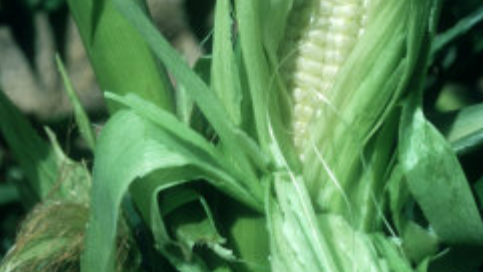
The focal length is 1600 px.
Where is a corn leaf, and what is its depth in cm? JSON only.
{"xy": [433, 173], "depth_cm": 63.5}
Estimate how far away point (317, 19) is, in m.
0.646
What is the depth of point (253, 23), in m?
0.622
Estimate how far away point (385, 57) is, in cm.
64.0
